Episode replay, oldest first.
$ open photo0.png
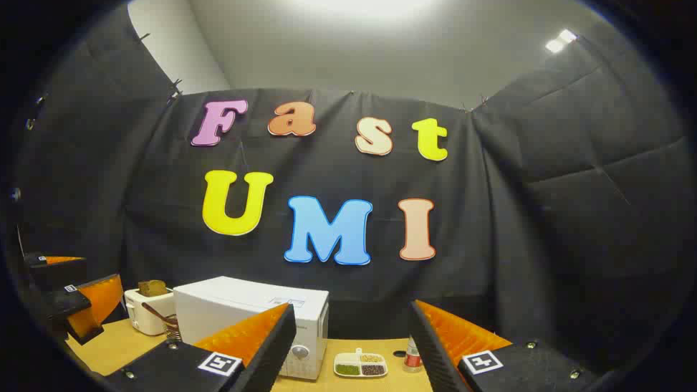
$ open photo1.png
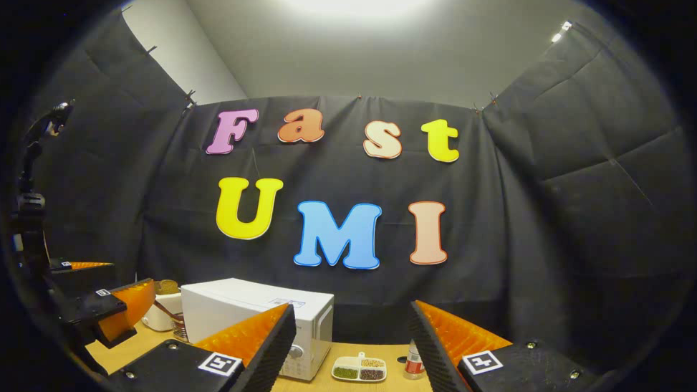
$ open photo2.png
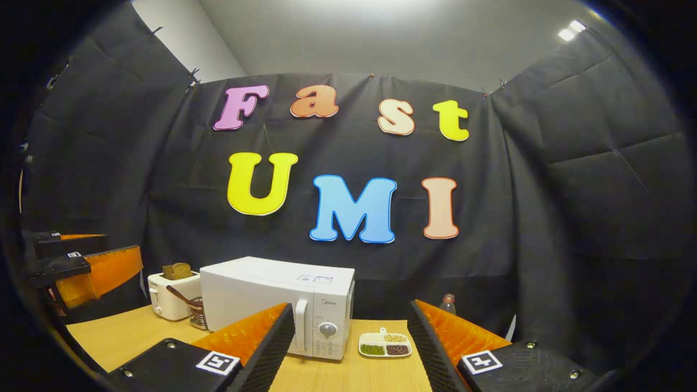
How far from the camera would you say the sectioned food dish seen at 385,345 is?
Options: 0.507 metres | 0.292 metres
0.507 metres
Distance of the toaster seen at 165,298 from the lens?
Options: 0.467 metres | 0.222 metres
0.467 metres
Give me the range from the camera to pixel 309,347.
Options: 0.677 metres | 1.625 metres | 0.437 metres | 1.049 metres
0.437 metres
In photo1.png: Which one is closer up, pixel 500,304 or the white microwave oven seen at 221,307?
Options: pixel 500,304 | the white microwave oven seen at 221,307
the white microwave oven seen at 221,307
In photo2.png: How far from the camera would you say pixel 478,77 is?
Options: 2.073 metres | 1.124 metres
2.073 metres
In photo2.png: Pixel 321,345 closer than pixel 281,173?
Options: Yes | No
Yes
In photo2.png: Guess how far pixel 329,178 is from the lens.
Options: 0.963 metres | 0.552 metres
0.963 metres
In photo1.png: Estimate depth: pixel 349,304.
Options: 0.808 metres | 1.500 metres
0.808 metres
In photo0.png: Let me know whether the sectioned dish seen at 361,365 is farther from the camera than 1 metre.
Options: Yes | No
No
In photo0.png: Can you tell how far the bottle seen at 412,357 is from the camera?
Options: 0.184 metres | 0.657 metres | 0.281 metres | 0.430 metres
0.430 metres
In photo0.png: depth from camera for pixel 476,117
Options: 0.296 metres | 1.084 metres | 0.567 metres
1.084 metres
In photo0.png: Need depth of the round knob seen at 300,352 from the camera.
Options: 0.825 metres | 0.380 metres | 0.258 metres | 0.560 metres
0.380 metres
